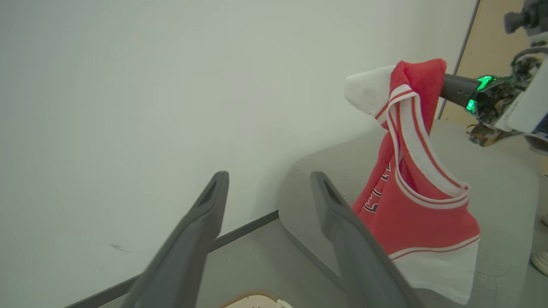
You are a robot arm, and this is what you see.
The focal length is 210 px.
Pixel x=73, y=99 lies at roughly 0.367 meters from the camera.
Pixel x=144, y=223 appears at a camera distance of 0.534 meters.
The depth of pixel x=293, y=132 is 0.765 meters.
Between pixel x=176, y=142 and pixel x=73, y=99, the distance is 0.210 meters.
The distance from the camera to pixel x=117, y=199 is 0.474 meters.
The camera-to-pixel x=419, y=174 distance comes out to 0.220 meters.
